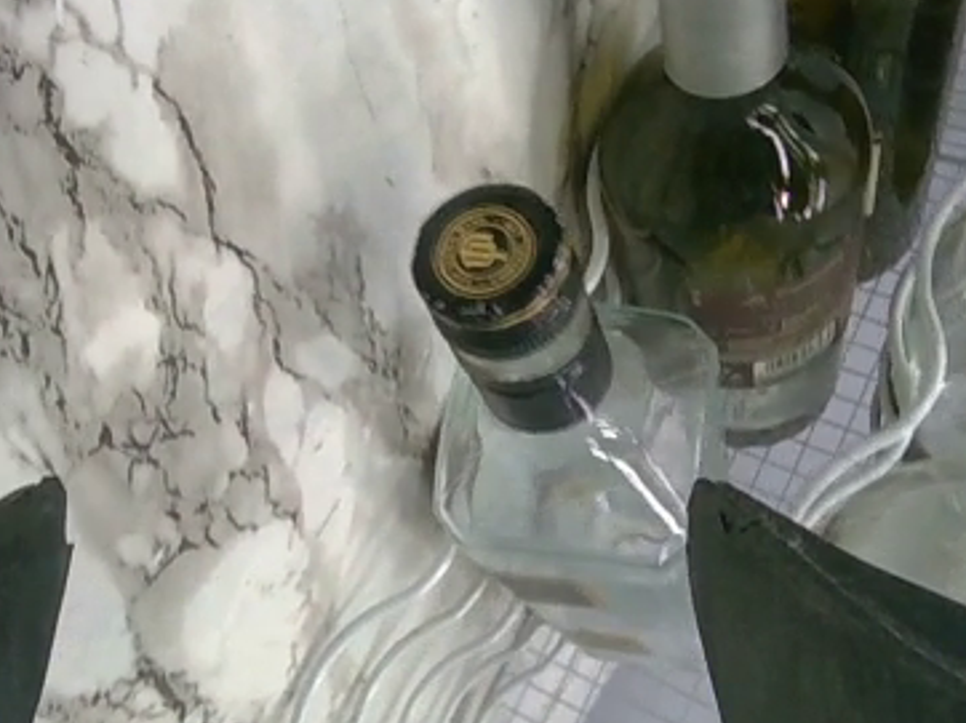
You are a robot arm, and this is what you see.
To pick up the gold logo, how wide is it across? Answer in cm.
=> 1.7 cm
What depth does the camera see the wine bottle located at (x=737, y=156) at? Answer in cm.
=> 26.7 cm
